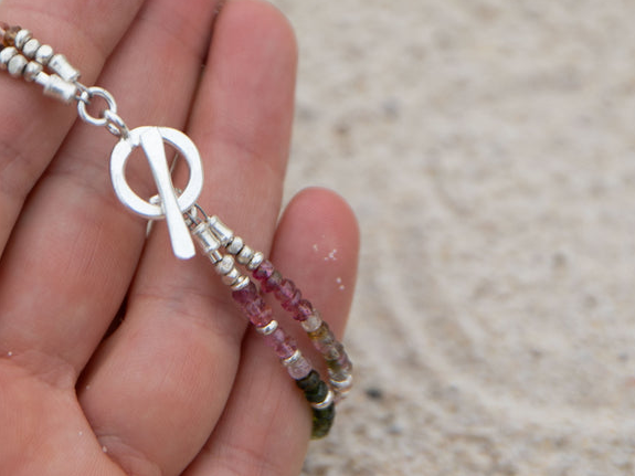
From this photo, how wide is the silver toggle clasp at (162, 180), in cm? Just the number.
1.3
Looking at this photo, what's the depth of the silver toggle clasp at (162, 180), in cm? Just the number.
18.1
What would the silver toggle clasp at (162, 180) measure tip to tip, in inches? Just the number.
0.8
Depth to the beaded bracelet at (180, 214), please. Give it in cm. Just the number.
18.1
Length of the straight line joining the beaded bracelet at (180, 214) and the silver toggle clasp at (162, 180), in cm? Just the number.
0.6
